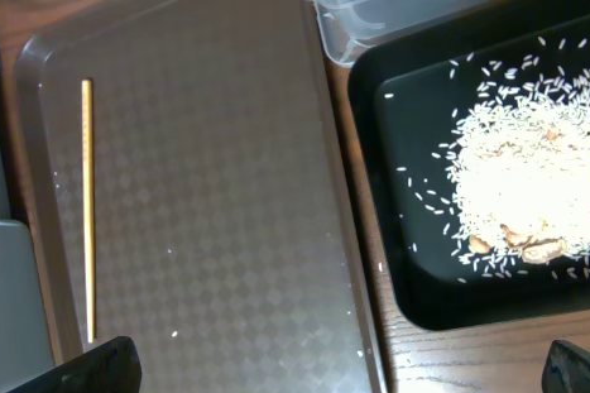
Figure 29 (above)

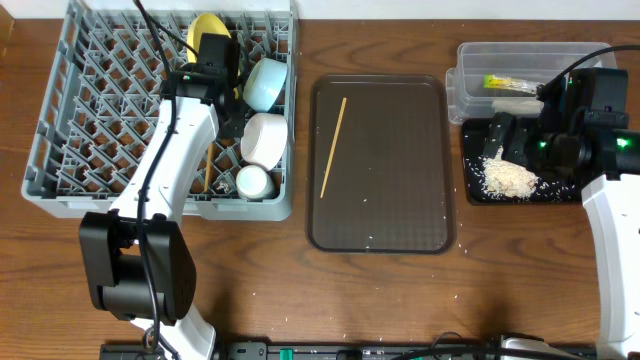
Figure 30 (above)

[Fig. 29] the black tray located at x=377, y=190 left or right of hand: Right
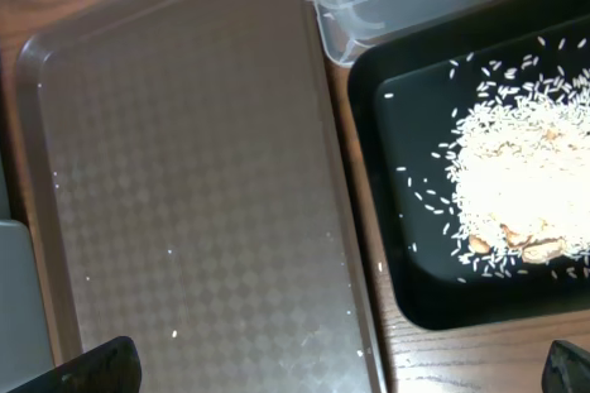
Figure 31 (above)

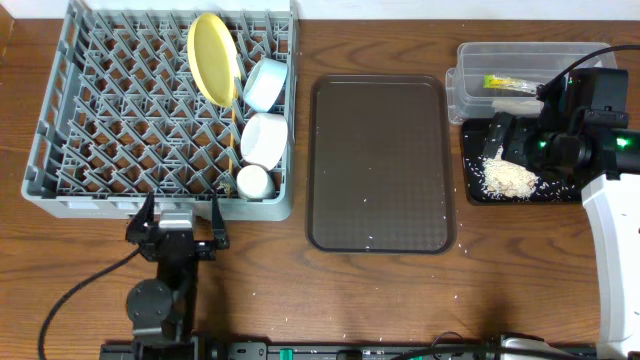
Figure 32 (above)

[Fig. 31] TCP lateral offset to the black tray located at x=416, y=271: Right 57 millimeters
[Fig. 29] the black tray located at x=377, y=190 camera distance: 295 millimeters
